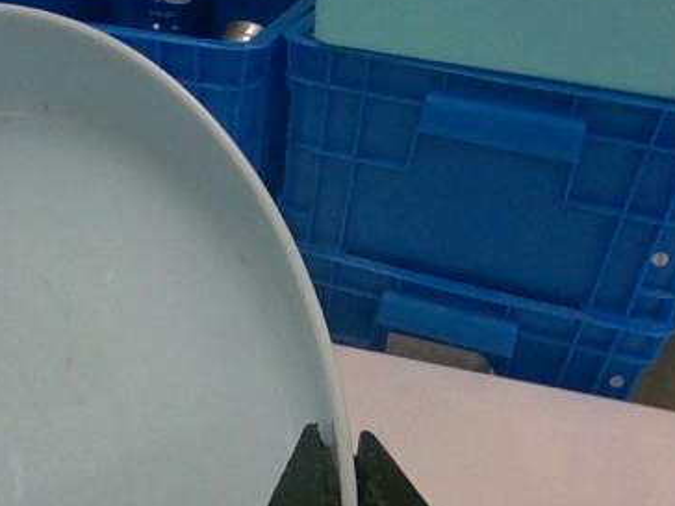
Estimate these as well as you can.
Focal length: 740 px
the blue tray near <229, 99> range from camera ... 50.7cm.
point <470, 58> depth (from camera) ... 49.6cm.
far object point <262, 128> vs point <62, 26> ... Point <262, 128>.
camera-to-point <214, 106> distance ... 51.2cm.
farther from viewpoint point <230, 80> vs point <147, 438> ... Point <230, 80>.
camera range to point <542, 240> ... 55.1cm.
